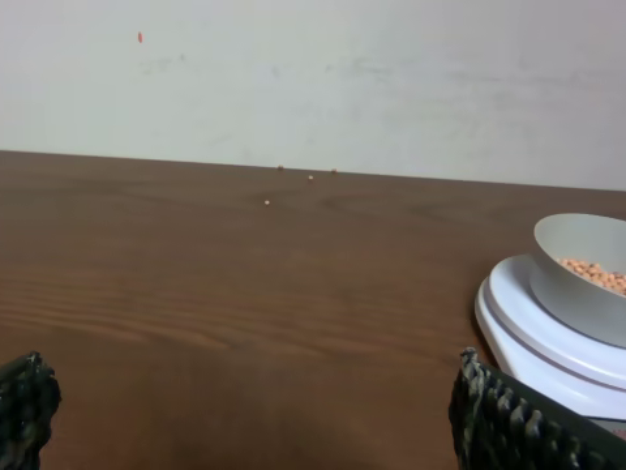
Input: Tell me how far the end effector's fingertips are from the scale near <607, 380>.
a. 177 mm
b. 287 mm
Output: b. 287 mm
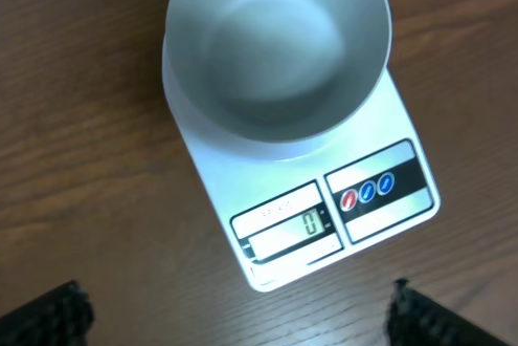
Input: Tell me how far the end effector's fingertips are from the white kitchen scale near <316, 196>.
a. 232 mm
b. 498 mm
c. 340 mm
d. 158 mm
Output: d. 158 mm
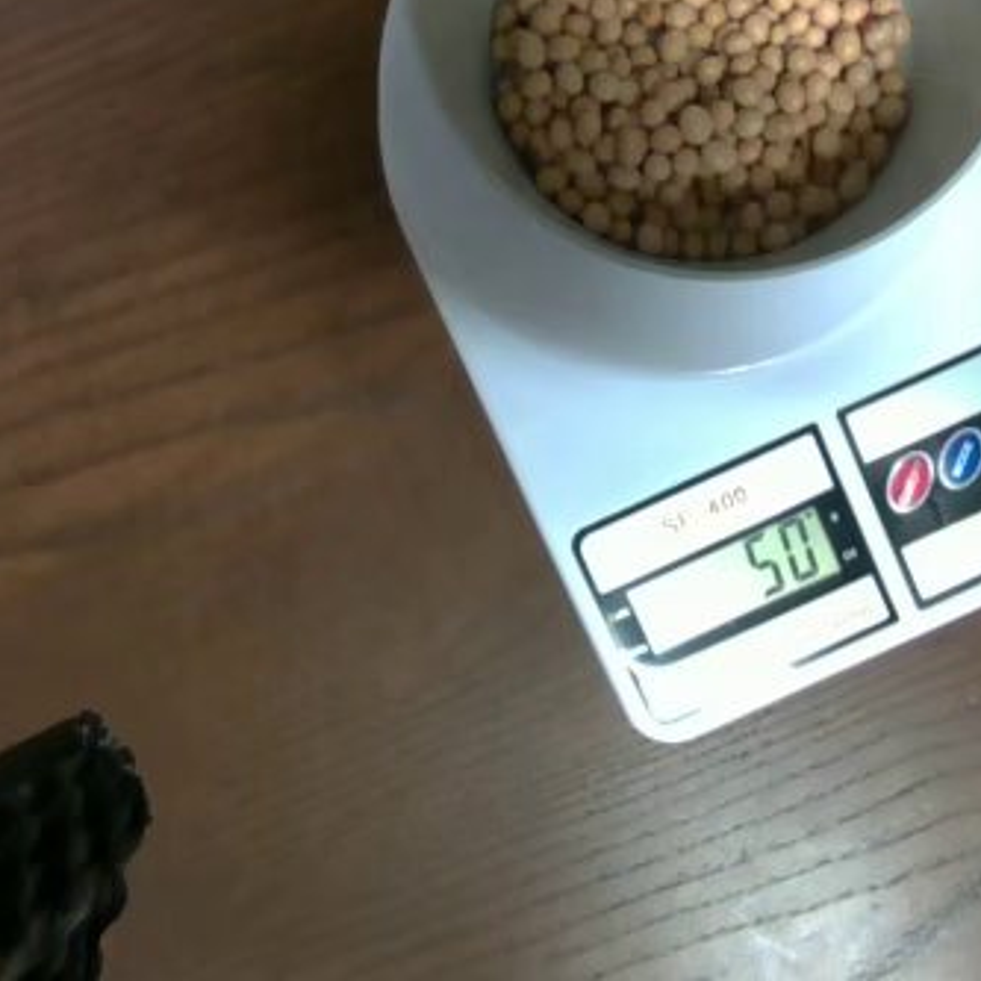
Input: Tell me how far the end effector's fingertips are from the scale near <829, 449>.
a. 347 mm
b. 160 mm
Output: b. 160 mm
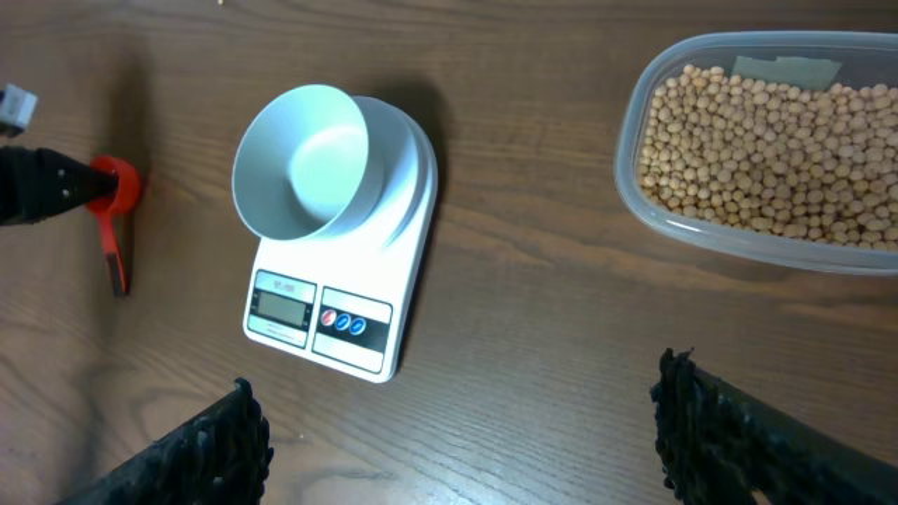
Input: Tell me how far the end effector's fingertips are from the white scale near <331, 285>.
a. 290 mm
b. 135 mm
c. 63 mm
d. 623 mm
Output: a. 290 mm
